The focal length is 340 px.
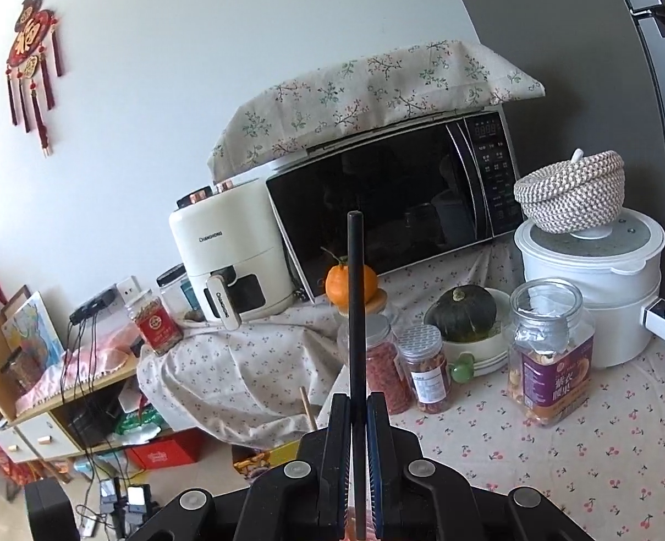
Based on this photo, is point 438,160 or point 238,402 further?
point 238,402

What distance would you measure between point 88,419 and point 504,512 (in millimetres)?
1194

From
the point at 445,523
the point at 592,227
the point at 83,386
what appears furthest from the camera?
the point at 83,386

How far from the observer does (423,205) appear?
0.59 m

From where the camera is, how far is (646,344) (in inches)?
12.89

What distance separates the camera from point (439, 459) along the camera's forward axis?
1.175ft

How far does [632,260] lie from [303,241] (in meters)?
0.52

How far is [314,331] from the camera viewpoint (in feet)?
2.25

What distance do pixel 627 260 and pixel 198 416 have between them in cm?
86.7

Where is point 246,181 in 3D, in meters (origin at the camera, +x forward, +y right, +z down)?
(0.718, -0.191, -0.198)

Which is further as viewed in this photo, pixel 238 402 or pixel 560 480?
pixel 238 402

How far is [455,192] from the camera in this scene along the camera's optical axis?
0.58 m

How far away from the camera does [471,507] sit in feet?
0.18

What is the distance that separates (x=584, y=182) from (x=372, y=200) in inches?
14.00

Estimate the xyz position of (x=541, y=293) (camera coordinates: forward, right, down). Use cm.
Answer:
(33.3, 23.7, 1.9)

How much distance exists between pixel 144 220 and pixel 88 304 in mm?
379

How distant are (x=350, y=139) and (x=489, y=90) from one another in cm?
26.4

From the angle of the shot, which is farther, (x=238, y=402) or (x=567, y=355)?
(x=238, y=402)

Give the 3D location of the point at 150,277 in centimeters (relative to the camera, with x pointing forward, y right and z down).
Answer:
(97.9, -58.3, 0.6)

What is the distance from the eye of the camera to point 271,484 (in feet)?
0.22

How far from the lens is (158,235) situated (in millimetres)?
938

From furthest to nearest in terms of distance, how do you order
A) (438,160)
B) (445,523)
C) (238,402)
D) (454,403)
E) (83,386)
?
(83,386)
(238,402)
(438,160)
(454,403)
(445,523)

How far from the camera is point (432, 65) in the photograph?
488 mm
